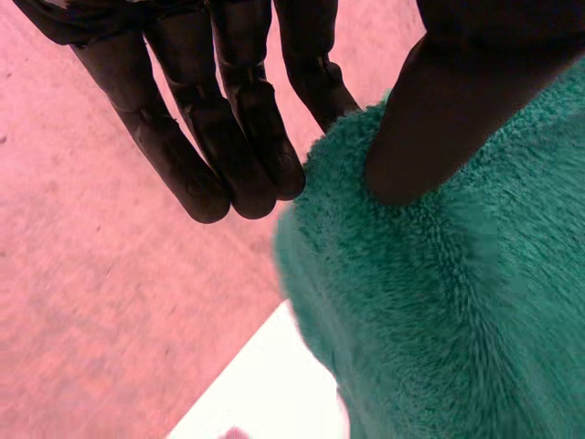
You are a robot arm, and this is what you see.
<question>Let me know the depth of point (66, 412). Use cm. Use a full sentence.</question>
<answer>Point (66, 412) appears at a camera distance of 53.4 cm.</answer>
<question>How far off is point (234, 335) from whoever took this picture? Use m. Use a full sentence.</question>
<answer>Seen from the camera, point (234, 335) lies at a depth of 0.643 m.</answer>
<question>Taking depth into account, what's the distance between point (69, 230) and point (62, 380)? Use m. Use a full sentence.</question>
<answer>The distance separating point (69, 230) and point (62, 380) is roughly 0.224 m.</answer>
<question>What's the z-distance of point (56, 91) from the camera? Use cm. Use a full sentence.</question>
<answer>Looking through the camera, point (56, 91) is about 51.9 cm away.</answer>
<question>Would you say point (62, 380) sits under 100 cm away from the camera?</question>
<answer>Yes.</answer>
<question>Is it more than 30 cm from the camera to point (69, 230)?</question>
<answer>Yes.</answer>
